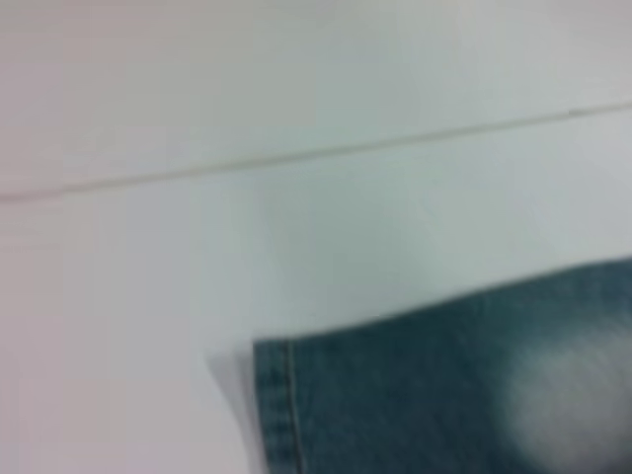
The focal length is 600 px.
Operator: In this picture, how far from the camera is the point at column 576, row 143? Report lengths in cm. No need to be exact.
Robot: 47 centimeters
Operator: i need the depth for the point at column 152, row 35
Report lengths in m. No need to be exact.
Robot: 0.45 meters
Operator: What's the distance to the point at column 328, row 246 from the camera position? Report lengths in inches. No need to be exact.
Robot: 14 inches
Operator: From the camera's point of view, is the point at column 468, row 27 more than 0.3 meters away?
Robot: Yep
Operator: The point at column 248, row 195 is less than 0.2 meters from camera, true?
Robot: Nope
